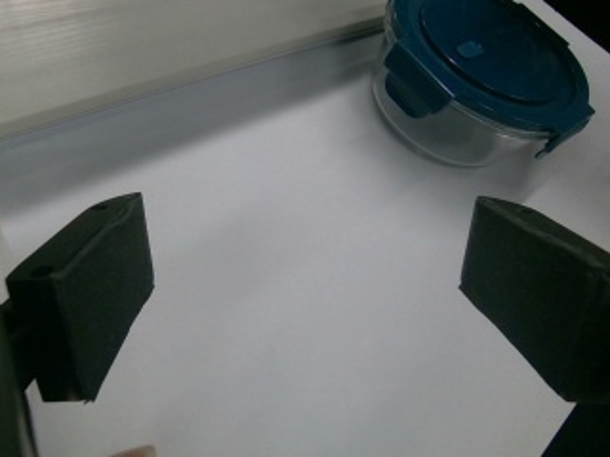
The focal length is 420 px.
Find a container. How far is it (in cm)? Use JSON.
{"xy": [487, 77], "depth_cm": 25.1}
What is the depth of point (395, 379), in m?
0.216
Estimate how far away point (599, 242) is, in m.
0.317
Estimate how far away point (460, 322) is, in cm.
24.5
